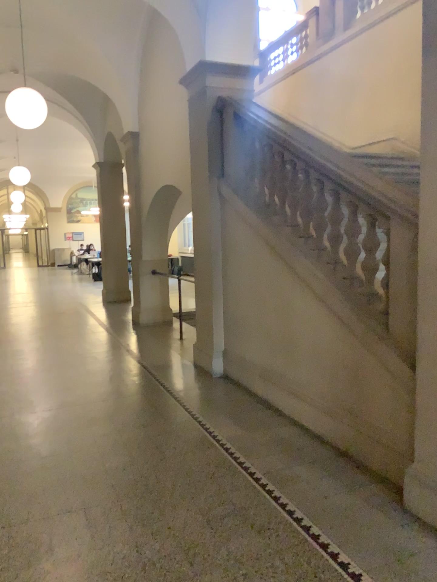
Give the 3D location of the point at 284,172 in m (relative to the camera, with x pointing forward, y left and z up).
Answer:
(4.13, -0.57, 0.96)

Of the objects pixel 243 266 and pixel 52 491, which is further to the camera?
pixel 243 266

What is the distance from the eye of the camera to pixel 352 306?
324 centimetres

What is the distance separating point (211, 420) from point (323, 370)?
108 centimetres

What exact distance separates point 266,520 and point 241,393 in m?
2.17

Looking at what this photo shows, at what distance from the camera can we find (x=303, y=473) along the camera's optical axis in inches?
122

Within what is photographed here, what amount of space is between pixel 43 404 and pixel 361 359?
9.69 feet

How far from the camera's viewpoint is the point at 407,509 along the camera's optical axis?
8.50ft

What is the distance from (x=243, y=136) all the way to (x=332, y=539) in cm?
357

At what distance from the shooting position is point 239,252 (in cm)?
483

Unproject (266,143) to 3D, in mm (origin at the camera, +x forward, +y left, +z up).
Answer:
(4387, -443, 1287)

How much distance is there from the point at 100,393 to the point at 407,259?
3243 mm

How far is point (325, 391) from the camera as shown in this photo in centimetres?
355

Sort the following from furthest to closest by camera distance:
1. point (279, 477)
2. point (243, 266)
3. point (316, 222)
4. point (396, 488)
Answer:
point (243, 266), point (316, 222), point (279, 477), point (396, 488)

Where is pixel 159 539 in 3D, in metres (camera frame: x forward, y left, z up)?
(2.47, 0.30, -1.30)

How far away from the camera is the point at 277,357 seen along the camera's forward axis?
4191 millimetres

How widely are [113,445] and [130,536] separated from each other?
1.13m

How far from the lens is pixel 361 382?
10.4 ft

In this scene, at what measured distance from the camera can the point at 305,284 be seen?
12.1ft

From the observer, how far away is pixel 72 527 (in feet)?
8.44

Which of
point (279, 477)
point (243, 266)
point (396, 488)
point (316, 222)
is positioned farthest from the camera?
point (243, 266)

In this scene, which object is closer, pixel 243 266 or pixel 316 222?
pixel 316 222
